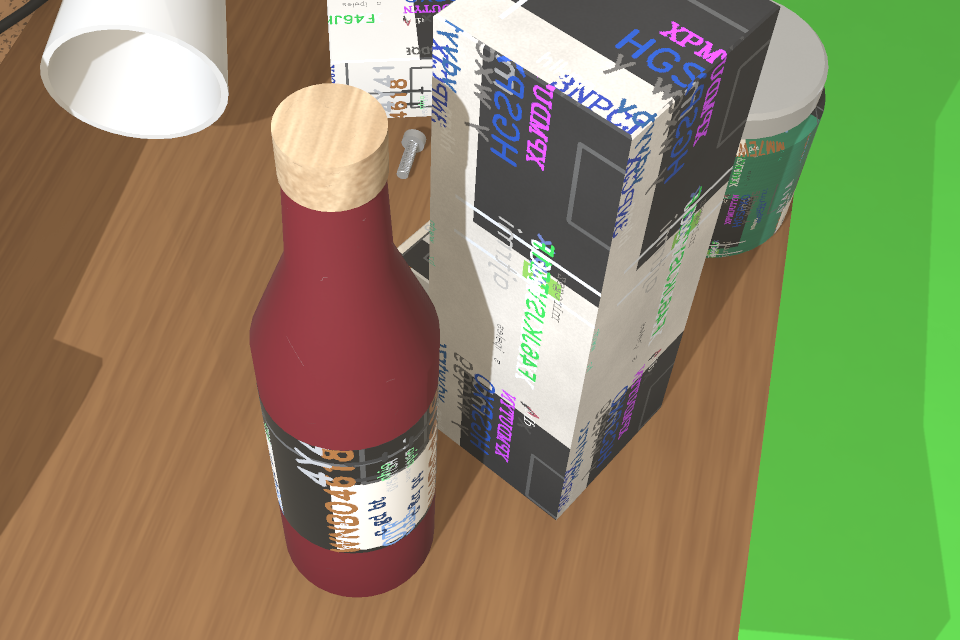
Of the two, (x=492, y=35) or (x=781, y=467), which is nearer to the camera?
(x=492, y=35)

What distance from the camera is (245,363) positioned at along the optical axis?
562 mm

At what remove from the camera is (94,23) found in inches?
19.79

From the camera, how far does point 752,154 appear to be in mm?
544

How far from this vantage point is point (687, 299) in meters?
0.49

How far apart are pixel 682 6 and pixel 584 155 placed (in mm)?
55

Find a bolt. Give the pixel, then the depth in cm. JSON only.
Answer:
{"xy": [411, 146], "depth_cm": 63.0}

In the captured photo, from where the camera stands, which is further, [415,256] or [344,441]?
[415,256]

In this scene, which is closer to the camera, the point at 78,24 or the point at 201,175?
the point at 78,24

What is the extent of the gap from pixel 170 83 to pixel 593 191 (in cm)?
27.8

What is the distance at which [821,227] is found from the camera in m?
1.57

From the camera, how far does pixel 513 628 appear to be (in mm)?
496

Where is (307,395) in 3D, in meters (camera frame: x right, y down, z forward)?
(-0.052, 0.023, 0.387)

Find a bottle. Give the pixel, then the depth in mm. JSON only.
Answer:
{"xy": [346, 354], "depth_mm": 376}

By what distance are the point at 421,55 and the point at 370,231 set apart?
0.956 feet

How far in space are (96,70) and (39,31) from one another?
0.14 m

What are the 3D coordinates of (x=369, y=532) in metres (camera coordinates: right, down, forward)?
(-0.039, 0.075, 0.456)

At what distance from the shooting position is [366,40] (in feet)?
2.05

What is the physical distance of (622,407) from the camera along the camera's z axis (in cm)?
50.2
